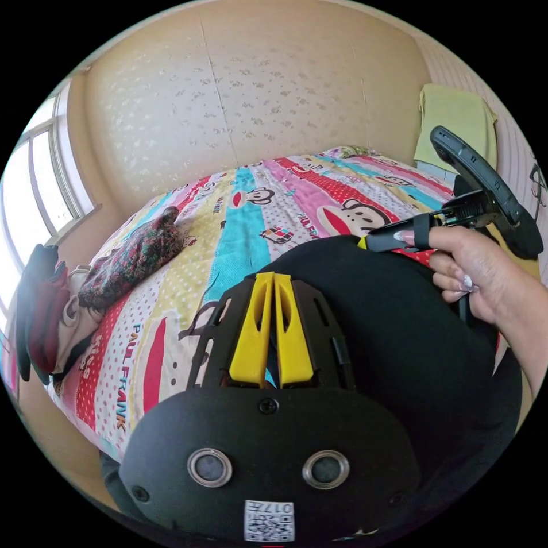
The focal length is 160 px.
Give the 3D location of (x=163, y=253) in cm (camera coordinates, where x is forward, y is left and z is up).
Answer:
(35.4, 27.9, 5.5)

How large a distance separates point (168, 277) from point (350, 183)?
27.79 inches

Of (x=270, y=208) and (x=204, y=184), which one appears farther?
(x=204, y=184)

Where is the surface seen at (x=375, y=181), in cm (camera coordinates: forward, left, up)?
(57.8, -45.5, 42.4)

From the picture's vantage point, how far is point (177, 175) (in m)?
1.278

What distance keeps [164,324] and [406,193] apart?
849mm

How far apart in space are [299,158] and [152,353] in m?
1.520

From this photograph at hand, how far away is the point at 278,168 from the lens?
3.357 ft

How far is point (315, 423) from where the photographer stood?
0.038 m

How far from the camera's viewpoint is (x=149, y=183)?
1249 mm

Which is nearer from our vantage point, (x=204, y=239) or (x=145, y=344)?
(x=145, y=344)

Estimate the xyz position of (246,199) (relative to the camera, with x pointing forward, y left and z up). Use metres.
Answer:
(0.579, 0.105, 0.287)

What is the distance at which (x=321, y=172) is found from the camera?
769 millimetres

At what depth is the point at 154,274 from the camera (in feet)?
1.122

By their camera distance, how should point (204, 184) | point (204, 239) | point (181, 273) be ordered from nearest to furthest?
point (181, 273) → point (204, 239) → point (204, 184)

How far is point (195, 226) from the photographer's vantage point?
18.92 inches

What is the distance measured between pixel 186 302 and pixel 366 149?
70.51 inches

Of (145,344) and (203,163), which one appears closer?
(145,344)

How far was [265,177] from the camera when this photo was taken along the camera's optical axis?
2.933 feet

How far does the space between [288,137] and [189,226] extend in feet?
4.508

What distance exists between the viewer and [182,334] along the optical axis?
8.06 inches

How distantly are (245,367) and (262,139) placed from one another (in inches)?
66.85

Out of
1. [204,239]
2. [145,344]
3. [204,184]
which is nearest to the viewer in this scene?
[145,344]
